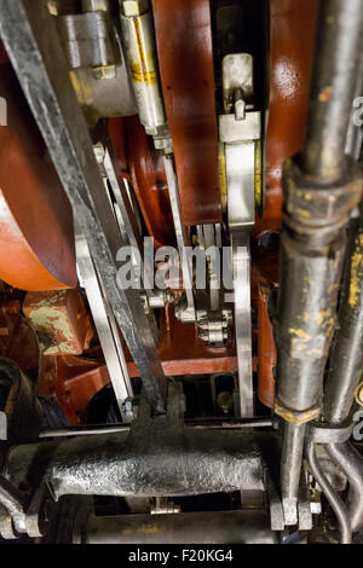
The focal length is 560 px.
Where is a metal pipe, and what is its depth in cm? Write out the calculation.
Pixel: (147, 463)
Edge pixels: (4, 470), (277, 458)
Size in pixels = sqrt((277 - 4)^2 + (470 - 458)^2) = 273 px
Actual size ≈ 70.0 cm
Depth = focal length * actual size / size in pixels = 560 * 70.0 / 273 = 143.6 cm
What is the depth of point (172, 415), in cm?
151.7
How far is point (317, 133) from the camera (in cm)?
82.6
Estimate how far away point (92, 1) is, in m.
1.067
